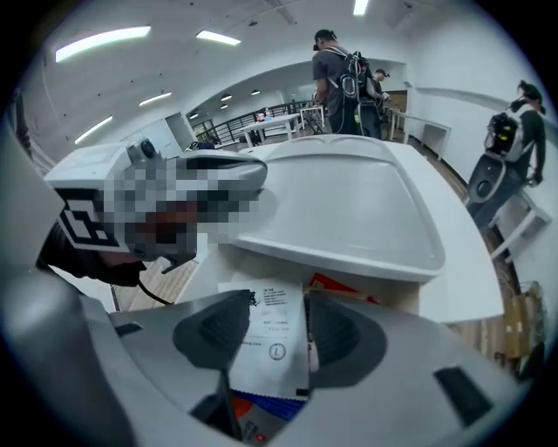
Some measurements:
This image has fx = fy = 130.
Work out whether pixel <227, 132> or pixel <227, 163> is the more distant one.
Pixel <227, 132>
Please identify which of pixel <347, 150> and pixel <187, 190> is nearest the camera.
Pixel <187, 190>
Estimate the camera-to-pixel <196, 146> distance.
81.2 inches
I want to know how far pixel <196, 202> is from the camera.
3.7 inches
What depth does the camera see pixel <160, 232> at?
3.5 inches
